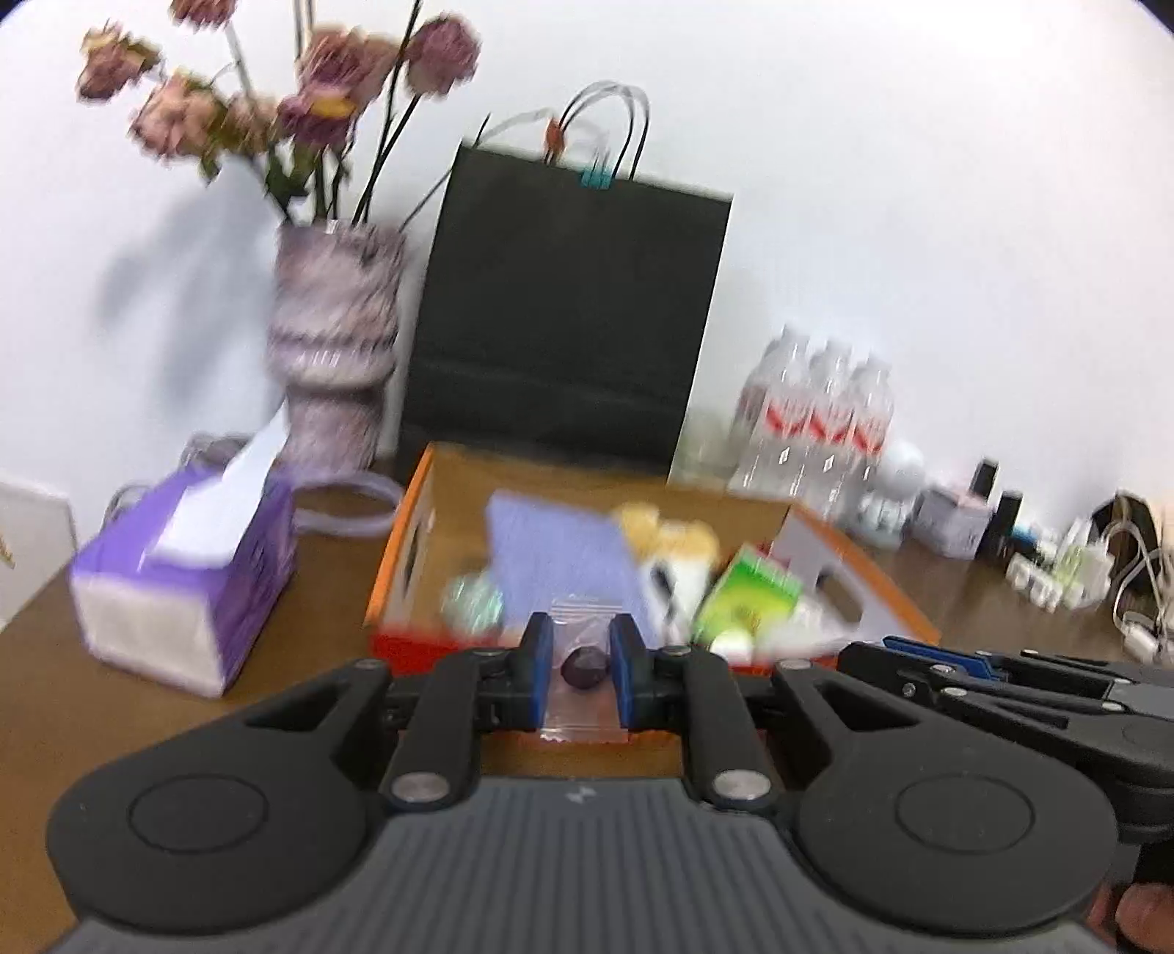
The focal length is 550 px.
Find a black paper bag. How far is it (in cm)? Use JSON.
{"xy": [566, 331], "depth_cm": 47.2}
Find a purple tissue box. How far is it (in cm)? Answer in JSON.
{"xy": [183, 587], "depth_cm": 20.6}
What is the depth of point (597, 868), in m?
0.05
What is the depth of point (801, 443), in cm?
60.1
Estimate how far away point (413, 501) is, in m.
0.34
